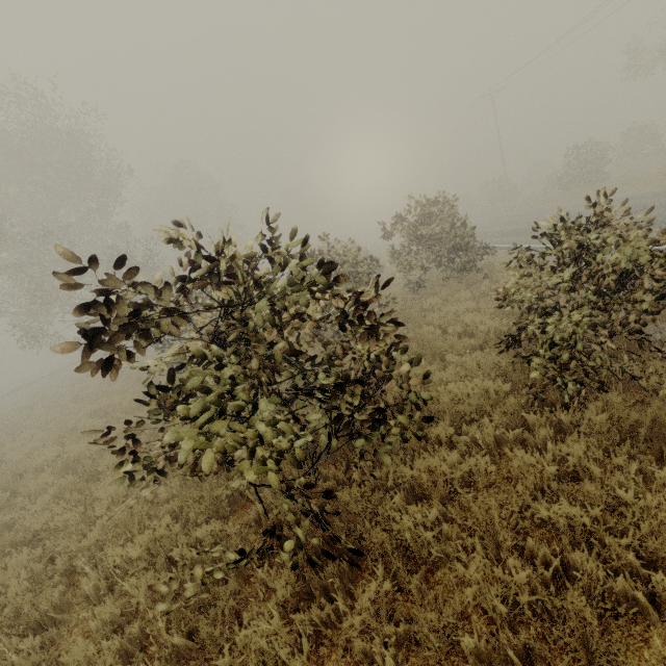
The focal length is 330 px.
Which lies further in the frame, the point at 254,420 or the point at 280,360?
the point at 280,360

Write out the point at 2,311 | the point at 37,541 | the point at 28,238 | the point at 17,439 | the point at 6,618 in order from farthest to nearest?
the point at 2,311, the point at 28,238, the point at 17,439, the point at 37,541, the point at 6,618

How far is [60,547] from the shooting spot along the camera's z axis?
5.40 meters

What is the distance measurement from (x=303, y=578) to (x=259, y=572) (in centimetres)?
50

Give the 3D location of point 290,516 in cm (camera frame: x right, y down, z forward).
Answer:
(-55, 238, 431)

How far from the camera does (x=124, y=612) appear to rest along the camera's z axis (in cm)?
395

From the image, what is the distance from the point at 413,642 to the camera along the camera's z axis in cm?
277

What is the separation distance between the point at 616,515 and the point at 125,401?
1394 centimetres

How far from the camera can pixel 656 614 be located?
232 cm

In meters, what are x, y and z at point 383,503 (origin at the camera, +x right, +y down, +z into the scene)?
(0.59, 1.99, 3.89)

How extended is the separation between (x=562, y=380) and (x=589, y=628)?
2.49m

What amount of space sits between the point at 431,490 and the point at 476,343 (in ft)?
13.4

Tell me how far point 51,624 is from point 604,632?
20.1ft

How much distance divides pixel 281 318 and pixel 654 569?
13.0ft

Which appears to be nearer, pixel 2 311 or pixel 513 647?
pixel 513 647

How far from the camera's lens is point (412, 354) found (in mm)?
8477

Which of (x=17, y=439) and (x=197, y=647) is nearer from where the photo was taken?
(x=197, y=647)

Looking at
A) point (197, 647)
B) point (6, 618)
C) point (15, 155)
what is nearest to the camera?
point (197, 647)

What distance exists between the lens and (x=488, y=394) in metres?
4.94

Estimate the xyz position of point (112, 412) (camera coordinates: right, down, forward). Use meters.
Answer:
(-8.11, 2.93, 12.27)

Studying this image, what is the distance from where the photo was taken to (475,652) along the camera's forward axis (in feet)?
8.09

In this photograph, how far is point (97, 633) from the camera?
3.77 m

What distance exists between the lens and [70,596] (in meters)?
4.60
